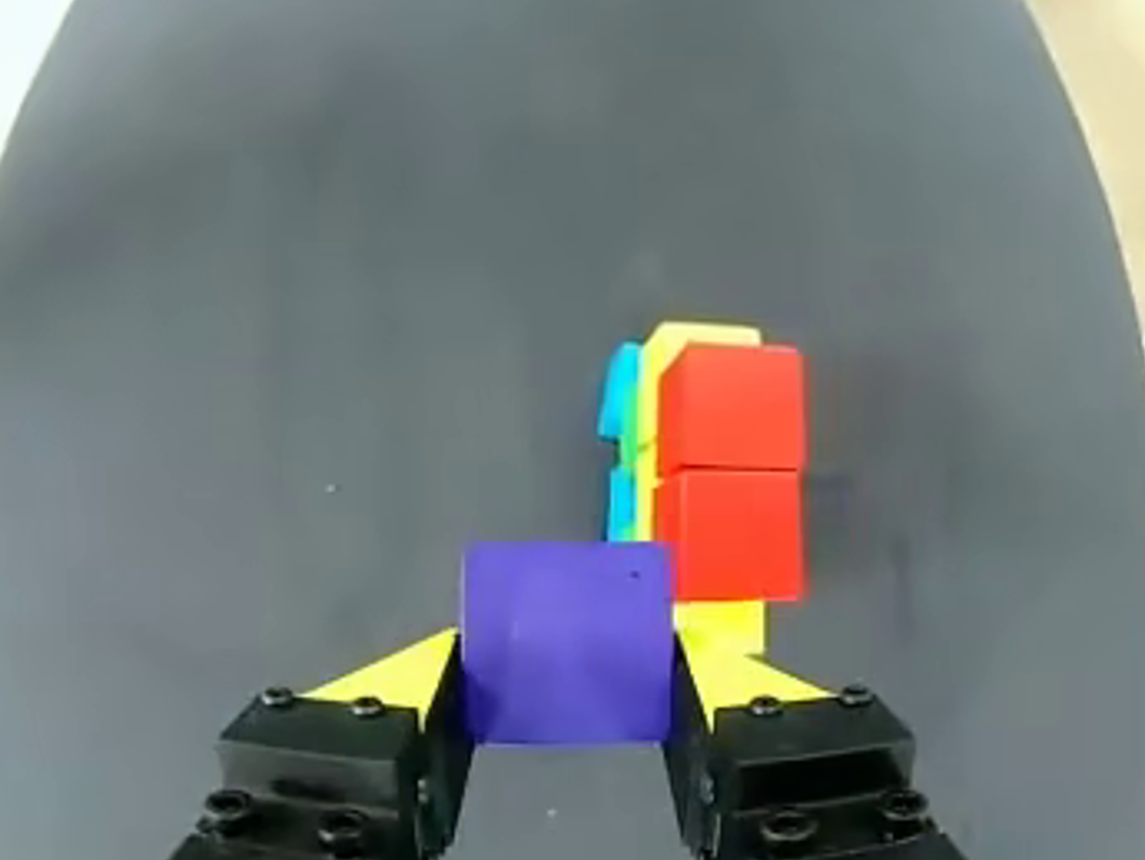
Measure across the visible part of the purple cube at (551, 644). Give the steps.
True size ≈ 2.9 cm
Endpoints: (459, 644), (672, 644)
Apparent size = 672 − 459 = 213 px
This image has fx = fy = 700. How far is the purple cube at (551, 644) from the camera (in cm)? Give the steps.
Distance from the camera = focal length × true size ÷ apparent size = 700 × 2.9 ÷ 213 = 9.5 cm
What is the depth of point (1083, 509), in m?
0.297
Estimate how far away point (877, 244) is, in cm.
32.2
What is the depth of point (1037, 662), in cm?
27.1
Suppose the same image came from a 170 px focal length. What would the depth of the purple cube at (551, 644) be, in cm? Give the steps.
Distance from the camera = focal length × true size ÷ apparent size = 170 × 2.9 ÷ 213 = 2.3 cm
